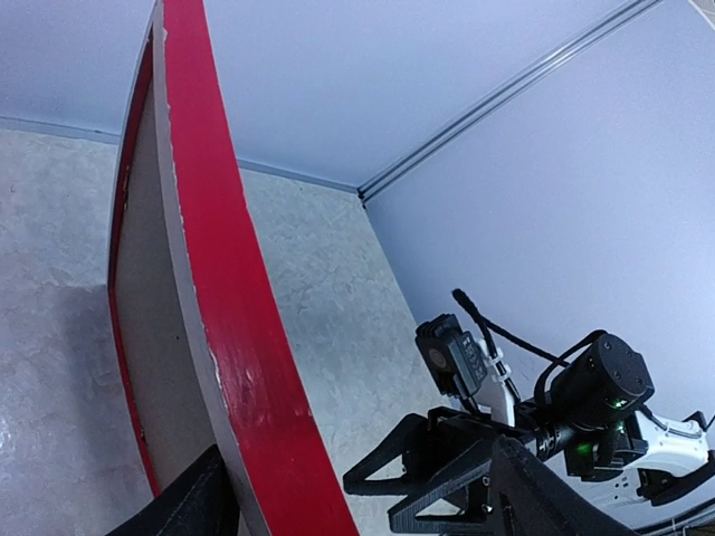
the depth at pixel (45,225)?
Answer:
33.5 centimetres
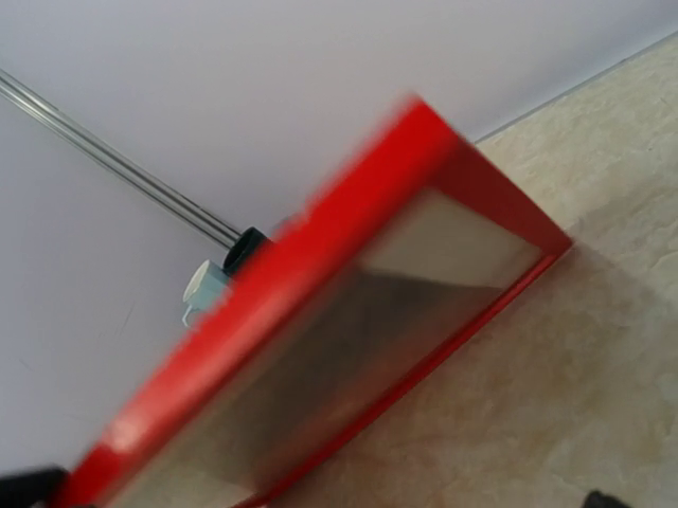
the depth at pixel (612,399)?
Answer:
33.0 centimetres
